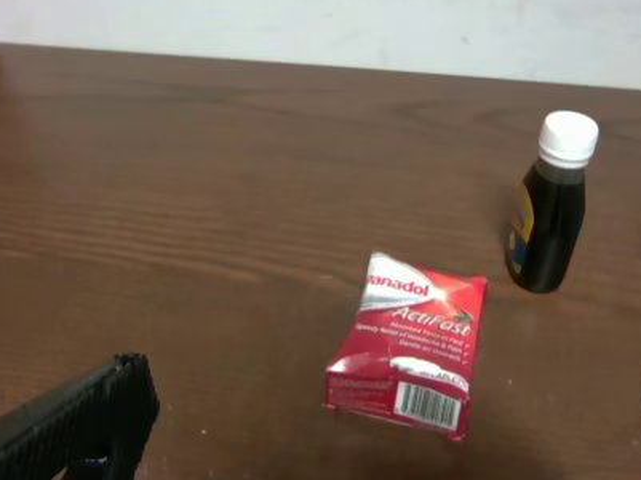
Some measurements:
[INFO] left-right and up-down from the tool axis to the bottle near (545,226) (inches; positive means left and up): [-3.6, -2.9]
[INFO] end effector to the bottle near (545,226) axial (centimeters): 18.7
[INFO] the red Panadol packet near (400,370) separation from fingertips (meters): 0.153
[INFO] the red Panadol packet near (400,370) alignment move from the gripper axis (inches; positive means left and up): [-0.3, -4.2]
